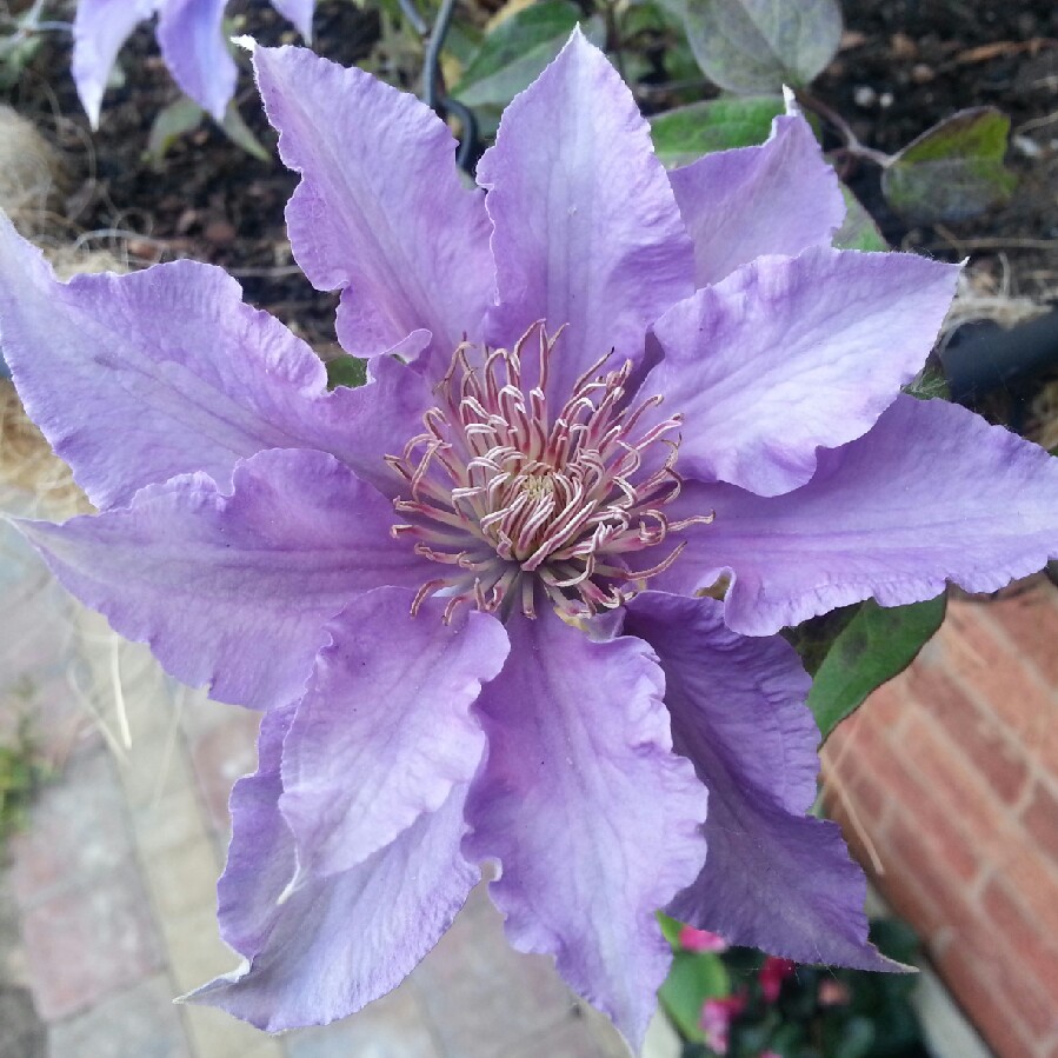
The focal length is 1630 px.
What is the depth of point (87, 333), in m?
0.23
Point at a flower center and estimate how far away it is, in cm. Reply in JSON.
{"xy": [537, 486], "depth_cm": 25.6}
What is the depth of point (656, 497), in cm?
25.2
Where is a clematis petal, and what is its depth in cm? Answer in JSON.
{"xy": [585, 810], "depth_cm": 22.7}
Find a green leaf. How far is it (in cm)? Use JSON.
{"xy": [870, 656], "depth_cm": 28.2}
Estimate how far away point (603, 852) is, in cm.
22.3
